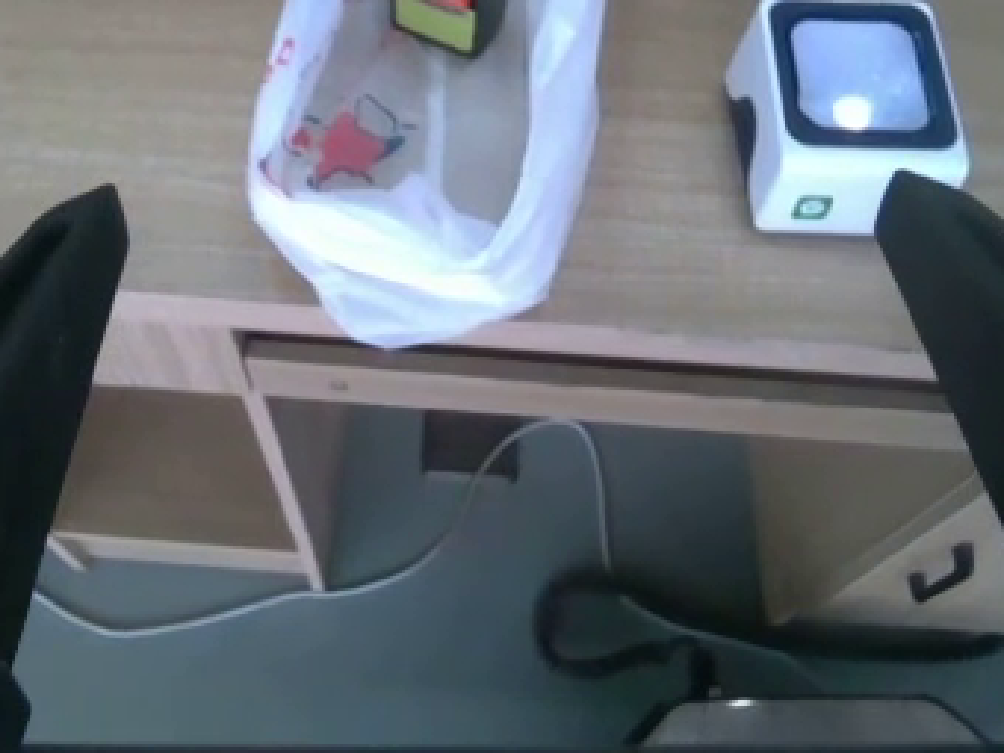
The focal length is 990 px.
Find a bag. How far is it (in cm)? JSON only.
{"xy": [417, 143], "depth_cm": 53.5}
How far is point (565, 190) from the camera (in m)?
0.437
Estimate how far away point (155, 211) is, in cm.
51.3
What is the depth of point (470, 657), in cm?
106.5
